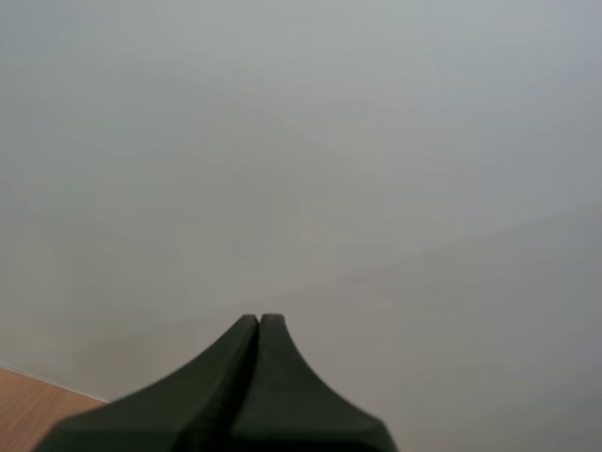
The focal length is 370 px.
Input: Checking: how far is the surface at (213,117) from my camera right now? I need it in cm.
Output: approx. 32.5 centimetres
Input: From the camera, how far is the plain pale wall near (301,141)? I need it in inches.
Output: approx. 12.7 inches
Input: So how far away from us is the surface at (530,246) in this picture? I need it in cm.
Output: approx. 32.6 centimetres
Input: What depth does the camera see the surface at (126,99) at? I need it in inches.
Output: approx. 13.1 inches
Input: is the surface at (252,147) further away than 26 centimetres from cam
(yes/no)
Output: yes
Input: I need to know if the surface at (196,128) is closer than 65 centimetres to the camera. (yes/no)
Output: yes
